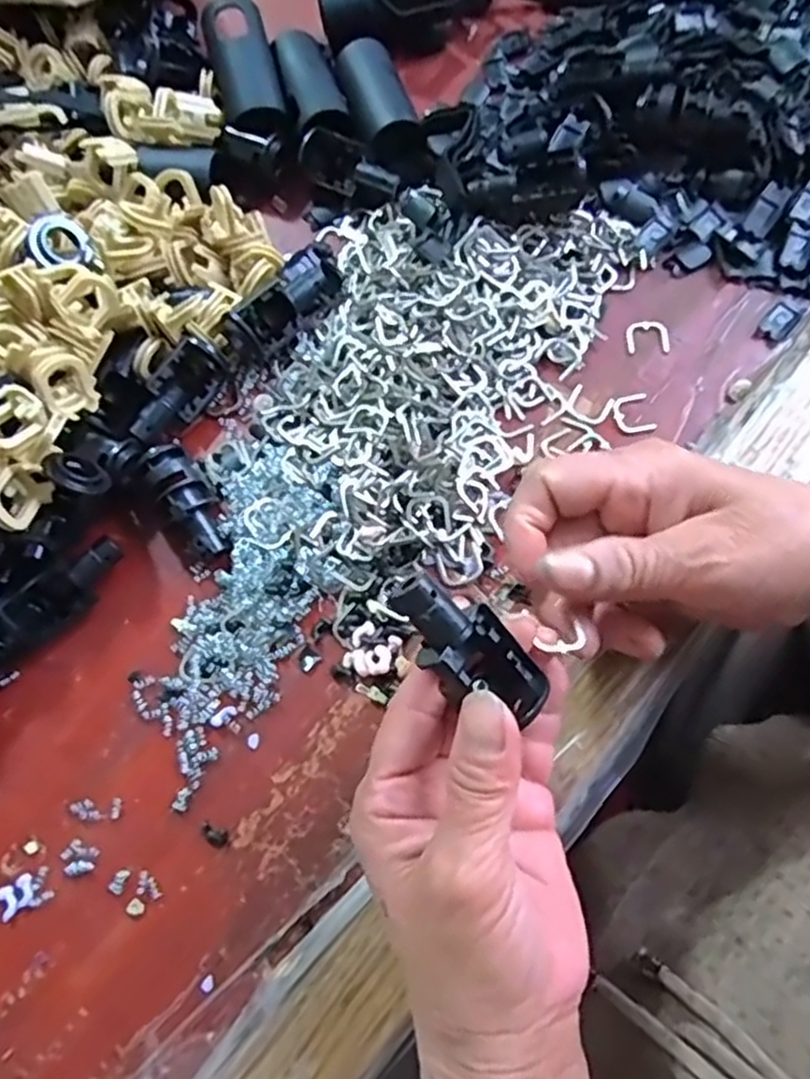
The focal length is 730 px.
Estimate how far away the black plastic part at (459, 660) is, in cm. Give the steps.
Edges: (404, 581), (530, 723)
True span ~ 5.6 cm
Span in the image = sqrt((530 - 404)**2 + (723 - 581)**2) = 190 px
Distance from the camera = focal length * true span / span in the image = 730 * 5.6 / 190 = 21.5 cm
